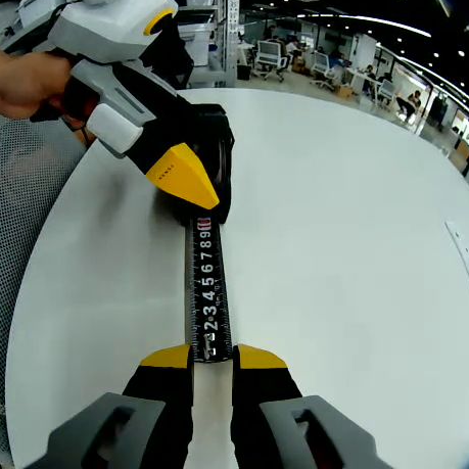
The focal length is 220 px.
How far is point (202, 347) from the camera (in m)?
0.106
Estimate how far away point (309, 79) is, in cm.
336.0
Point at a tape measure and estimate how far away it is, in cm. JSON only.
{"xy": [209, 338], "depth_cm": 10.9}
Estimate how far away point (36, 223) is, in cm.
19.8
